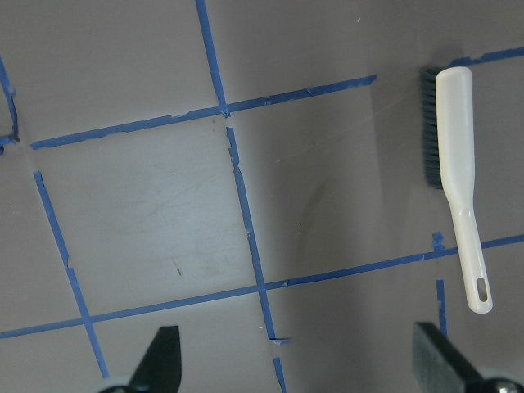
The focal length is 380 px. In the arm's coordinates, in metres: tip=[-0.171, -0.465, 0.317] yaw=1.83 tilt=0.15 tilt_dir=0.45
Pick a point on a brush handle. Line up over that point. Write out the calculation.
Brush handle: pixel (453, 90)
Going straight down, the gripper lands at: (266, 179)
Offset right in the image ≈ 0.201 m
Offset up in the image ≈ 0.106 m
Image right, in the arm's axes = (cos(yaw), sin(yaw)) = (cos(1.83), sin(1.83)) = (-0.256, 0.967)
Image up, in the arm's axes = (-sin(yaw), cos(yaw)) = (-0.967, -0.256)
Move = offset right × image right + offset up × image up = 0.201 × (-0.256, 0.967) + 0.106 × (-0.967, -0.256) = (-0.154, 0.167) m
Target = tip + move = (-0.171, -0.465) + (-0.154, 0.167) = (-0.325, -0.298) m
Length of the move = √((-0.154)² + 0.167²) = 0.227 m
Lined up to begin with (within 0.02 m)? 0.227 ≥ 0.02, so no
